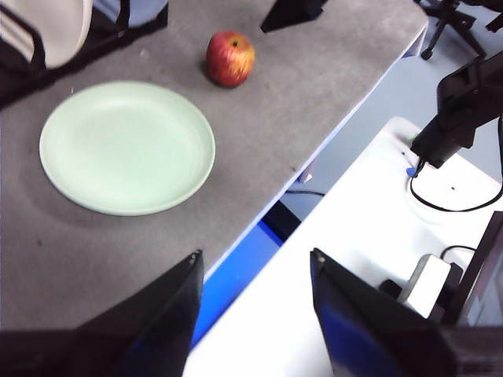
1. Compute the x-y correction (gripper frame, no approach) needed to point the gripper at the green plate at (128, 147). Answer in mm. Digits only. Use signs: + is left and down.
(164, 38)
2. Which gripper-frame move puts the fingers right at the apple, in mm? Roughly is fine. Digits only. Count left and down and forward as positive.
(40, -75, 437)
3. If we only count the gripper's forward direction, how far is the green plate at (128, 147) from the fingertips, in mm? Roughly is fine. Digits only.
329
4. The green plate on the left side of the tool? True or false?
True.
